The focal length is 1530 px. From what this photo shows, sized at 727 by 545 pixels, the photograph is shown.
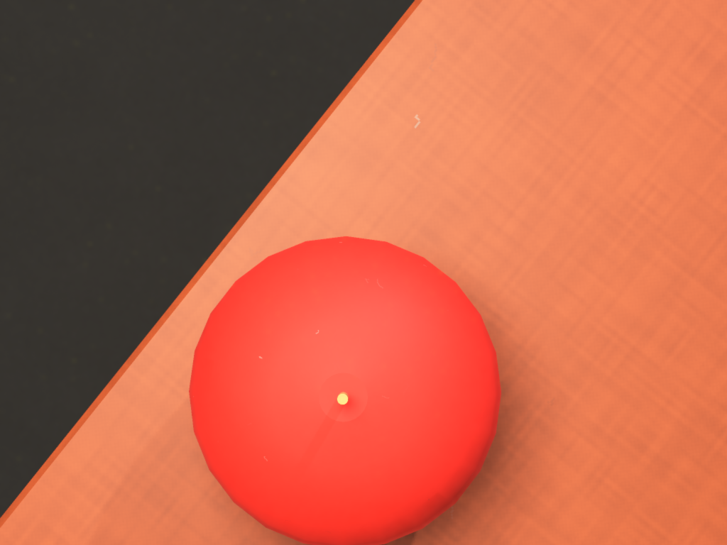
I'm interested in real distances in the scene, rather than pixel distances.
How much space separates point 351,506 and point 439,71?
138 millimetres

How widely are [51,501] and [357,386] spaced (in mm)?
121

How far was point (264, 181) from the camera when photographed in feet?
4.152

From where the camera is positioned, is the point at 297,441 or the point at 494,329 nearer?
the point at 297,441

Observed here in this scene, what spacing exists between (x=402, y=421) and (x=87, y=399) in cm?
92.6

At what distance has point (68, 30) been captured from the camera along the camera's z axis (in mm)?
1271

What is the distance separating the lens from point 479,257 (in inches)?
17.35

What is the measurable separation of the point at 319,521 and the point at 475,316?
0.065 metres

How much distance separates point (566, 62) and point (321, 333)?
12.7 centimetres

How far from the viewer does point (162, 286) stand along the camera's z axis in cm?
126.2

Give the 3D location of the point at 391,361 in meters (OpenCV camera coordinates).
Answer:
(0.007, 0.021, 0.367)

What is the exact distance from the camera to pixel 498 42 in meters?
0.443

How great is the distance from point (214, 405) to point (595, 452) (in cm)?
12.1

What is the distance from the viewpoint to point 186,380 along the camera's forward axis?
0.439 metres

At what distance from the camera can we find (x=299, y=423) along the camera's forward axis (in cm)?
36.6

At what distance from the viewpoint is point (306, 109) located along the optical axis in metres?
1.268

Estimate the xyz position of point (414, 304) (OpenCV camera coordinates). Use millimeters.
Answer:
(12, 8, 375)

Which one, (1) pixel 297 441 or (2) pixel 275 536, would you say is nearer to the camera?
(1) pixel 297 441

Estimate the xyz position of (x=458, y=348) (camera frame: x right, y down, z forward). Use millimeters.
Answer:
(23, 19, 376)

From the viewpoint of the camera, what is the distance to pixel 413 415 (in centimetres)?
36.7

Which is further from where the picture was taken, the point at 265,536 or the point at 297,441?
the point at 265,536
